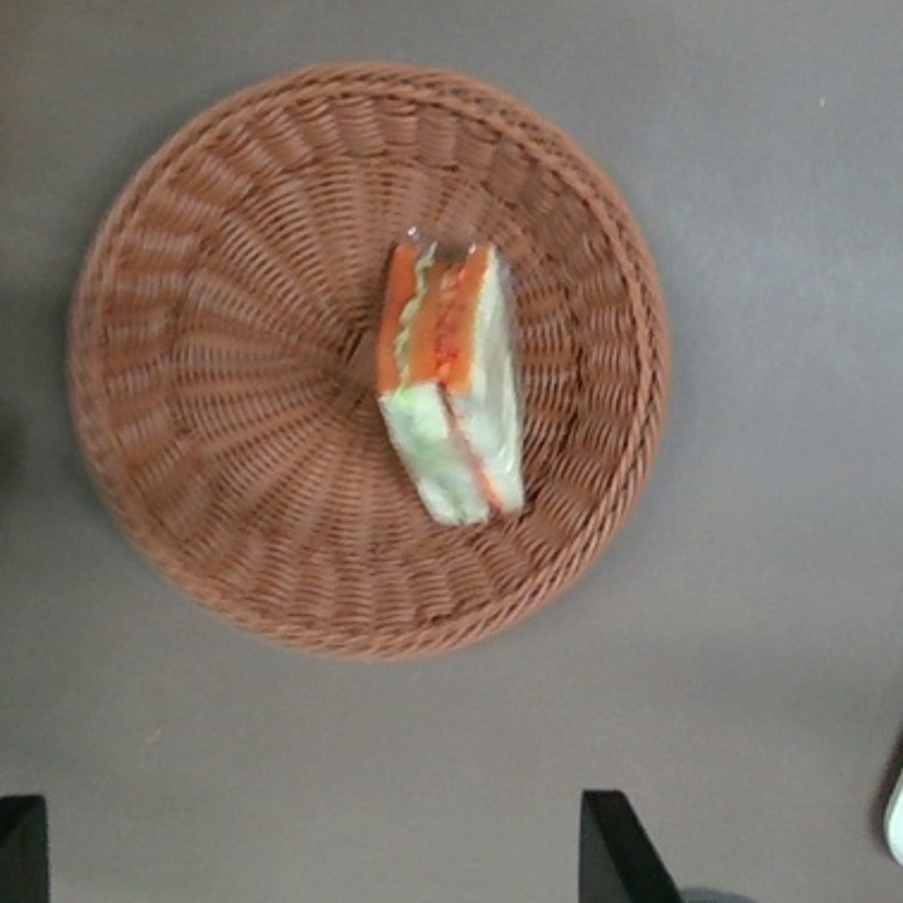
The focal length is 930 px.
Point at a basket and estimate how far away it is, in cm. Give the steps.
Location: (223, 519)
Endpoints: (120, 194), (617, 525)
Span in pixels = sqrt((617 - 120)^2 + (525 - 194)^2) = 597 px
True span: about 29.2 cm
Depth = focal length * true span / span in pixels = 930 * 29.2 / 597 = 45.5 cm
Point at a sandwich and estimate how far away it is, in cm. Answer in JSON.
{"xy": [459, 383], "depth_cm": 37.6}
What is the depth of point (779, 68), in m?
0.485
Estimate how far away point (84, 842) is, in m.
0.553
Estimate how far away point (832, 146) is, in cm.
49.4
